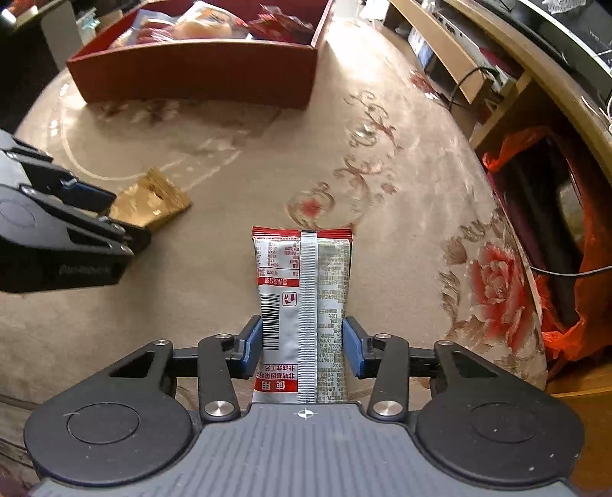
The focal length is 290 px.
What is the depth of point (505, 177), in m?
0.36
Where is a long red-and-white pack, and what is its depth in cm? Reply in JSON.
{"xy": [302, 268], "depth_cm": 14.4}
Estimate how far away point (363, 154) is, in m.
0.22
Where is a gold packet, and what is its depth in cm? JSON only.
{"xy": [149, 202], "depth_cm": 17.7}
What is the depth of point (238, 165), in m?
0.21
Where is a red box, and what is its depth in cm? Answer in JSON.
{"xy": [256, 71], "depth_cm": 19.5}
